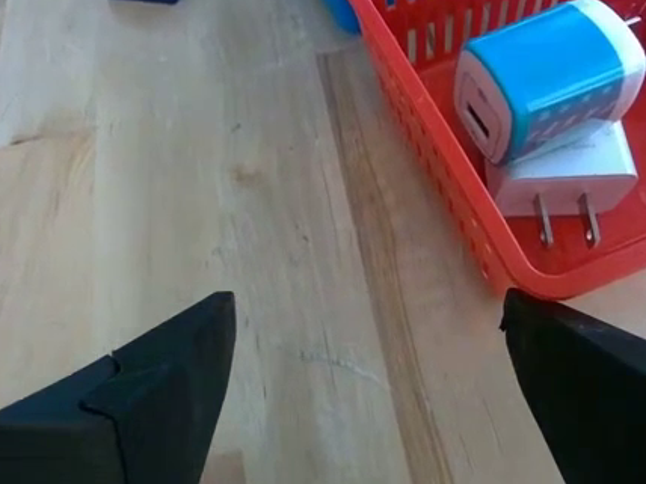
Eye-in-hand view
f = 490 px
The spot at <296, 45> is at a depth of 19.9 cm.
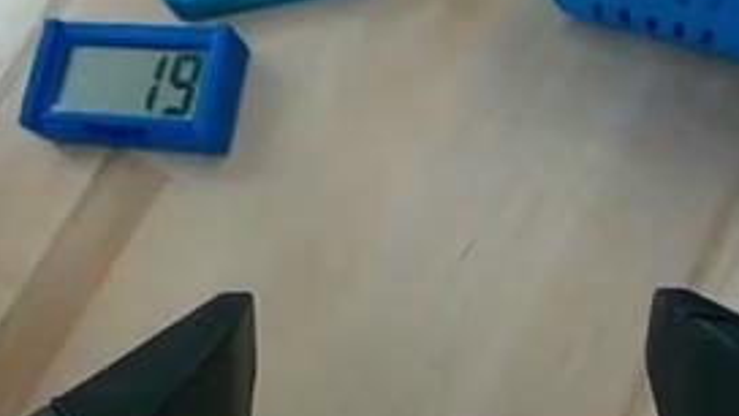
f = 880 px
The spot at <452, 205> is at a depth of 23.8 cm.
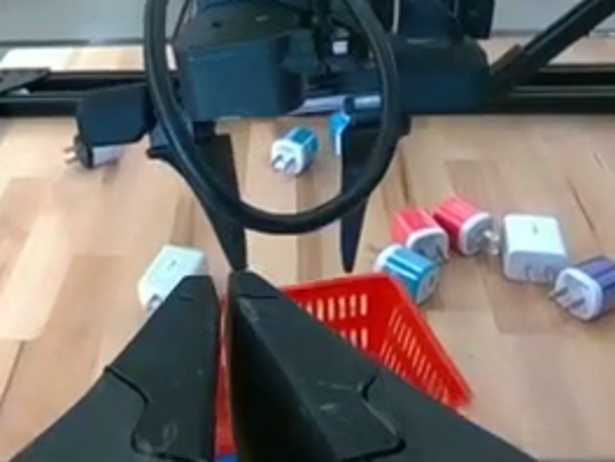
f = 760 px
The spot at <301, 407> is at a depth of 7.3 cm.
